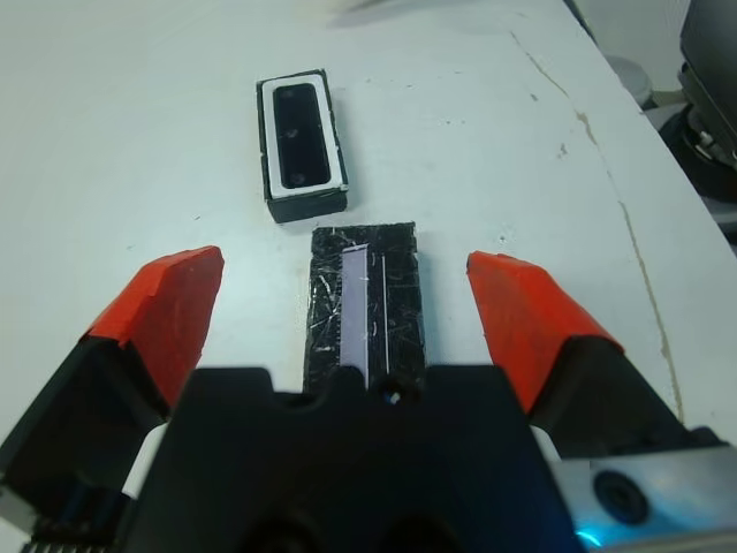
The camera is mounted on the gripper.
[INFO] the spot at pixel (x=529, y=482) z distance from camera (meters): 0.044
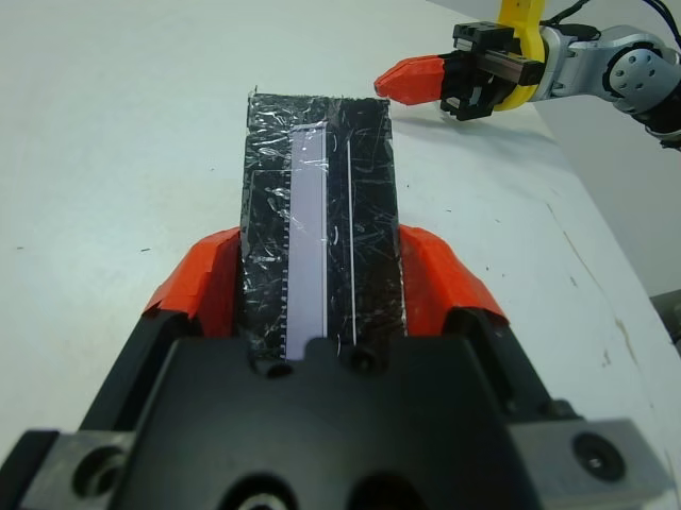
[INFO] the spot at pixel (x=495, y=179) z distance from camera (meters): 0.259
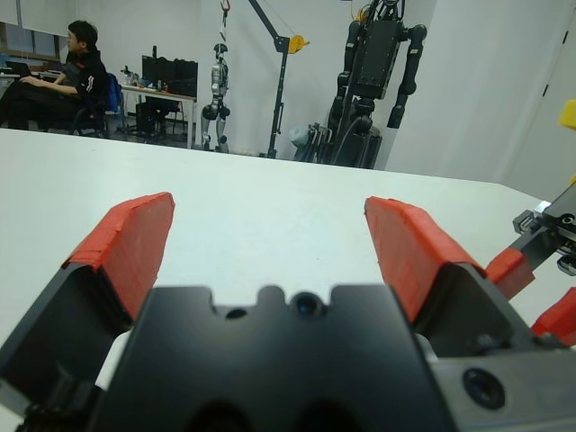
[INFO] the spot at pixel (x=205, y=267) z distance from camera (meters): 0.238
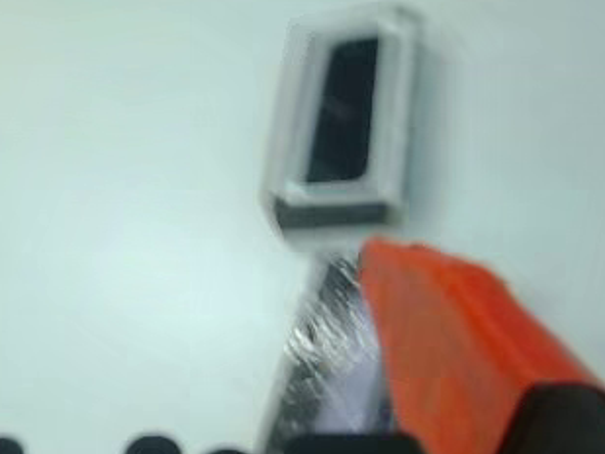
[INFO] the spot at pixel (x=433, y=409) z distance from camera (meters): 0.100
